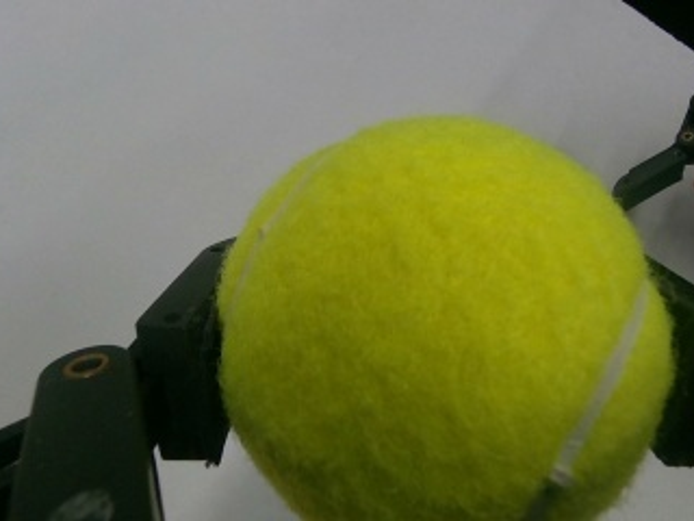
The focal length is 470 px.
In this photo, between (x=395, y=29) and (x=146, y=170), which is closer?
(x=146, y=170)

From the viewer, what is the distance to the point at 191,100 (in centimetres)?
24.4

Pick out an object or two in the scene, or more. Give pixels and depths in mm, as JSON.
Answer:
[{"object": "ball", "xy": [439, 326], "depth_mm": 39}]

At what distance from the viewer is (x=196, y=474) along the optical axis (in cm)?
18.5

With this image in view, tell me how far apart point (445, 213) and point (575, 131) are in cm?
30.8

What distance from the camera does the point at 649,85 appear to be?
1.099ft

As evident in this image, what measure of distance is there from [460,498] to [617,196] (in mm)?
241

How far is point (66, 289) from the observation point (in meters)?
0.20

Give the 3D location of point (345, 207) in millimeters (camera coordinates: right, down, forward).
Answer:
(0, -5, 44)

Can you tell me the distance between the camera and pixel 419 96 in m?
0.28

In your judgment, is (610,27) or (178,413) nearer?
(178,413)

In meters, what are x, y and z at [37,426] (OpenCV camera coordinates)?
(-0.038, 0.020, 0.059)

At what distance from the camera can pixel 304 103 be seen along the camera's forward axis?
0.854ft

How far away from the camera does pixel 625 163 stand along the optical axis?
0.30 meters

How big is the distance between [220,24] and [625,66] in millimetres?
286

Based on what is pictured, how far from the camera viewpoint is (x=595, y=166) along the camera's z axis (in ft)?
0.97

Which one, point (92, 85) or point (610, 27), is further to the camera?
point (610, 27)

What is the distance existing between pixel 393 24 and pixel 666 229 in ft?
0.71
